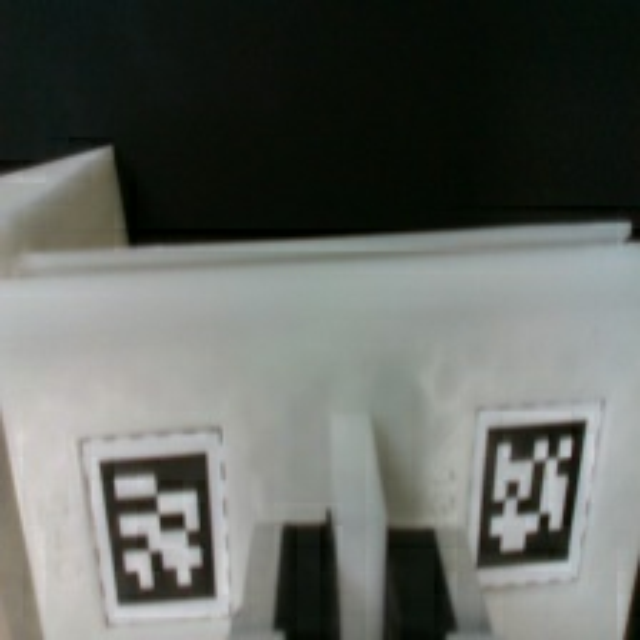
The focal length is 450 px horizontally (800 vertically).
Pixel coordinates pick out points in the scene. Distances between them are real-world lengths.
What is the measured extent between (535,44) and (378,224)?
53mm

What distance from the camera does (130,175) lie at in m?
0.132

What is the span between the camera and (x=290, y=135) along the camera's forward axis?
13.2cm

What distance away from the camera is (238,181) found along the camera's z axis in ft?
0.439

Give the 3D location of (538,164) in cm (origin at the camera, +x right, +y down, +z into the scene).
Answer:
(6.5, -2.6, 13.8)

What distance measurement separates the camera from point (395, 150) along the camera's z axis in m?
0.134

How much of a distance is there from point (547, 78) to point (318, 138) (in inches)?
2.67

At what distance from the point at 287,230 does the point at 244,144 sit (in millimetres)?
19

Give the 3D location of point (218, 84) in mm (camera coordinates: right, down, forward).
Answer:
(-30, -37, 129)

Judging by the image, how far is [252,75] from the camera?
129mm

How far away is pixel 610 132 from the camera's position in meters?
0.137

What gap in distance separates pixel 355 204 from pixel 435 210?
2.5 cm

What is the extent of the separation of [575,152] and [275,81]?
91 millimetres

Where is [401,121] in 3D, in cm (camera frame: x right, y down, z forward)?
(2.3, -3.2, 13.3)

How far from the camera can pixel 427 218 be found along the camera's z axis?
0.139 metres

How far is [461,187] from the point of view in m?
0.138

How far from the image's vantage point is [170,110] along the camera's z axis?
12.9 centimetres

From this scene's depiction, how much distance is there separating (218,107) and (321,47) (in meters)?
0.031
